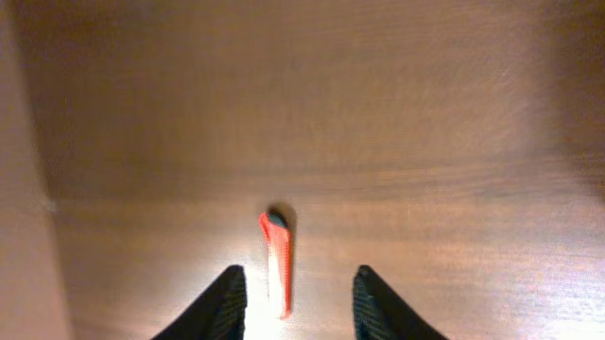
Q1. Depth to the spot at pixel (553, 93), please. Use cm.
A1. 29.3 centimetres

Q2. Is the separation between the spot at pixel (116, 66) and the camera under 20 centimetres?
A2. No

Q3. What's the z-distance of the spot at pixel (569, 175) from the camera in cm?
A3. 29.9 centimetres

